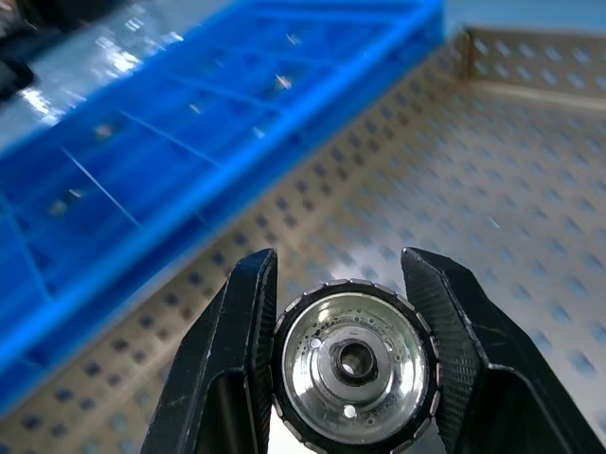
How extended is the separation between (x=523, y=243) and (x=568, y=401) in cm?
13.4

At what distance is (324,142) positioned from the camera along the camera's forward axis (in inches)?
8.63

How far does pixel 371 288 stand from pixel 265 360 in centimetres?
2.8

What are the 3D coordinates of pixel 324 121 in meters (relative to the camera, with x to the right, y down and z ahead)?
(0.015, -0.061, 0.213)

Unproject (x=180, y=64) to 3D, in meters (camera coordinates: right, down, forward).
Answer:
(-0.114, -0.159, 0.361)

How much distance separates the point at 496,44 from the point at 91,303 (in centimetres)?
27.4

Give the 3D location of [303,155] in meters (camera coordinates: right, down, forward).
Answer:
(0.003, -0.042, 0.215)

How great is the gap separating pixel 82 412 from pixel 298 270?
4.71 inches

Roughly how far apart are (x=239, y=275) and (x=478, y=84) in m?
0.244

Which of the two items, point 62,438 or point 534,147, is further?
point 534,147

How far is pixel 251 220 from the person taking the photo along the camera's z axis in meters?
0.199

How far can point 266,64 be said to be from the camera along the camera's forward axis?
307 mm

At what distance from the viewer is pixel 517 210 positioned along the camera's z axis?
0.182 metres

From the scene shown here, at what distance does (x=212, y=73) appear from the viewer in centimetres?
32.4

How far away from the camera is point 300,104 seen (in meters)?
0.200

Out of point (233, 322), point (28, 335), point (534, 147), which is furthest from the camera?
point (534, 147)

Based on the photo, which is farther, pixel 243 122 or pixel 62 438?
pixel 243 122

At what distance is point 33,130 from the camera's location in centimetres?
31.1

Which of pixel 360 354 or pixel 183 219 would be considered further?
pixel 183 219

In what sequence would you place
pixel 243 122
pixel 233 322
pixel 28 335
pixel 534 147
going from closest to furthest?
pixel 233 322 < pixel 28 335 < pixel 534 147 < pixel 243 122

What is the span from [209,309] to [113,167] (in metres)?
0.257

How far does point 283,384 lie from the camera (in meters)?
0.074

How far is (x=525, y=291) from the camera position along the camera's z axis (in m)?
0.157
